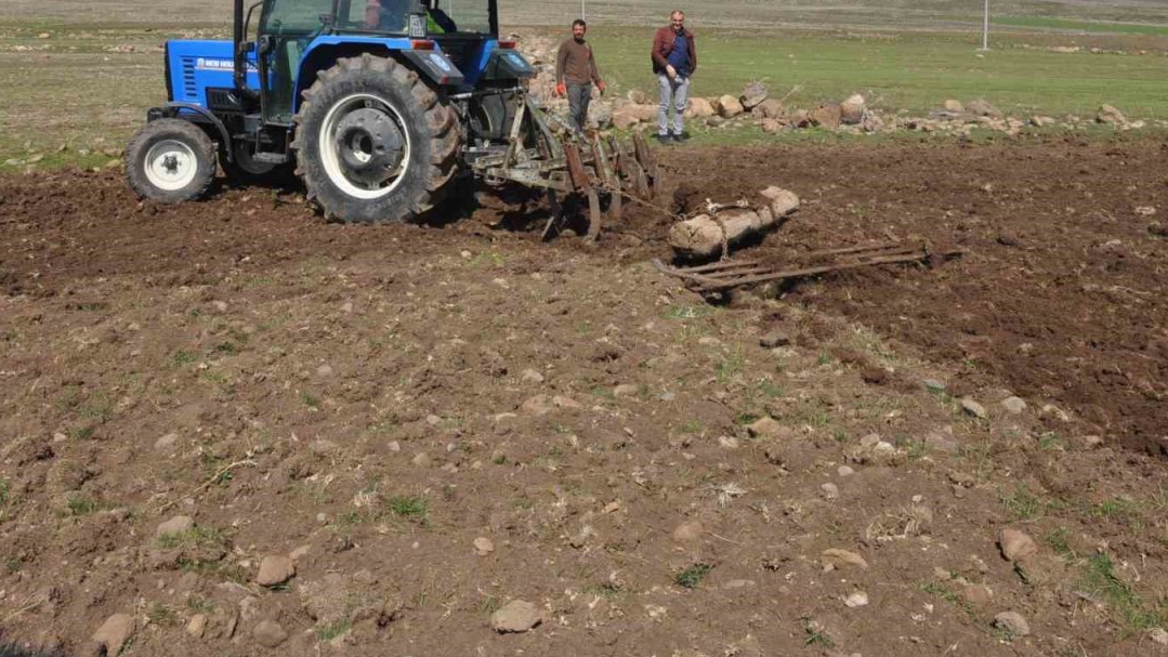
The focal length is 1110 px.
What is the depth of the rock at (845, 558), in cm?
415.2
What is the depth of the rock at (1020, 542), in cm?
421.9
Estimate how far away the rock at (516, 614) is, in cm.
375.8
